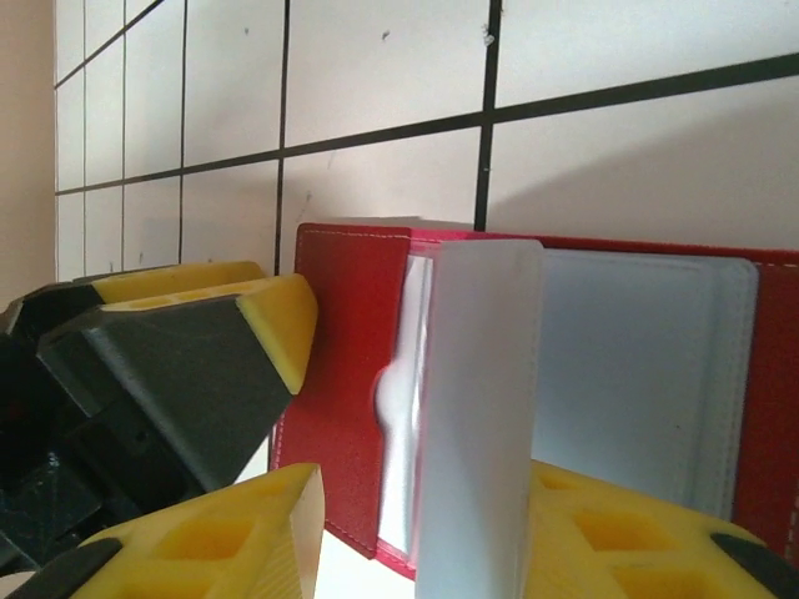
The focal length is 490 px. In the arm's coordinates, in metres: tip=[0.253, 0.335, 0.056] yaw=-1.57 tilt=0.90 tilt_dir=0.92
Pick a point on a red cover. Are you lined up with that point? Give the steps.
Red cover: at (353, 265)
Where the gripper would land if lowered straight down: (450, 472)
Gap right in the picture ~ -0.060 m
Gap up in the picture ~ 0.049 m
Picture right, in the arm's axes = (cos(yaw), sin(yaw)) = (cos(-1.57), sin(-1.57)) = (0.001, -1.000)
Picture up, in the arm's axes = (-sin(yaw), cos(yaw)) = (1.000, 0.001)
Move = gap right * picture right + gap up * picture up = -0.060 * (0.001, -1.000) + 0.049 * (1.000, 0.001) = (0.049, 0.060) m
Target = tip + move = (0.253, 0.335) + (0.049, 0.060) = (0.302, 0.395) m
Distance to move = sqrt(0.049**2 + 0.060**2) = 0.077 m
Lined up (within 0.02 m)? 0.077 >= 0.02, so no
